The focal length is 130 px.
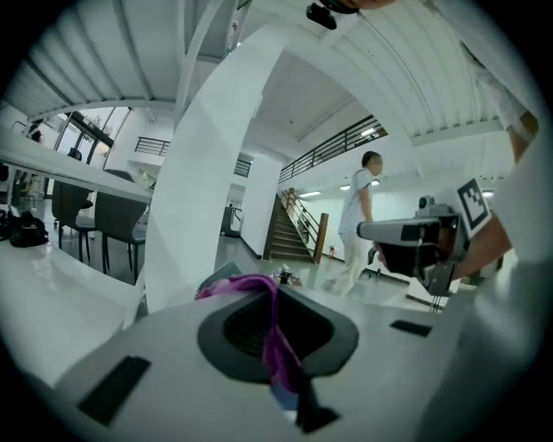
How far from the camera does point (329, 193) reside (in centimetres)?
417.1

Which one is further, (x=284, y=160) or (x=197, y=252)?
(x=284, y=160)

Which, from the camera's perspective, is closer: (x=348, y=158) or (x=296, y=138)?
(x=348, y=158)

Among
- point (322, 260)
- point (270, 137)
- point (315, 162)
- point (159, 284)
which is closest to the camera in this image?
point (159, 284)

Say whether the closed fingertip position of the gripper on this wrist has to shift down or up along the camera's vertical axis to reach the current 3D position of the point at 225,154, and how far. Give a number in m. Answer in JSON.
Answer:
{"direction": "up", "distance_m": 0.257}

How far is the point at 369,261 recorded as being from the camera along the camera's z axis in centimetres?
236.5

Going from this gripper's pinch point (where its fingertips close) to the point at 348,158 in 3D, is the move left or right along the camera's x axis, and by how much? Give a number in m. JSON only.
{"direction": "right", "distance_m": 1.649}

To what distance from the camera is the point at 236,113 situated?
1.180 ft

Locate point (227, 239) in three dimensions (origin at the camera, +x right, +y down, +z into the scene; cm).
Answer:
(-133.1, 52.7, 360.7)

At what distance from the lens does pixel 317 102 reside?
322.1 centimetres

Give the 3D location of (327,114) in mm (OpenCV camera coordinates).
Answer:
(1827, -3704, 3590)

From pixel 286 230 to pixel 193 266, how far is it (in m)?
3.274

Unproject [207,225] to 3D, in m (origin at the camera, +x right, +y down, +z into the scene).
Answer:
(-0.195, 0.013, 0.361)

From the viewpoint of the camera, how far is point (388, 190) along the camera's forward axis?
252.0 cm

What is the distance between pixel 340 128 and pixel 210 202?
515.2cm

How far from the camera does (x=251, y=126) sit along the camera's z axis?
4749mm

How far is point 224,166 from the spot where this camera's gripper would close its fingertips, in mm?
373

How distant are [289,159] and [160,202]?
20.331 feet

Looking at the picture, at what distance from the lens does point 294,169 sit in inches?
195.07

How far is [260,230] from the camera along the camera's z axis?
2709 mm

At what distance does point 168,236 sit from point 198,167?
21.3 cm

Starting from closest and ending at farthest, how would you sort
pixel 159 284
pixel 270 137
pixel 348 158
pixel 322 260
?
pixel 159 284
pixel 348 158
pixel 322 260
pixel 270 137

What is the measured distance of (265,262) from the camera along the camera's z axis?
2.379m

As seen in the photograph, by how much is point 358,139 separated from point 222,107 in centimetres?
327.7

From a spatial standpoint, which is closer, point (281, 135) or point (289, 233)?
point (289, 233)

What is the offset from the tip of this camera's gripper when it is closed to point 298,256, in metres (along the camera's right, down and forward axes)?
(0.539, 0.749, 2.738)

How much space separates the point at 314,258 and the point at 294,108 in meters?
4.880
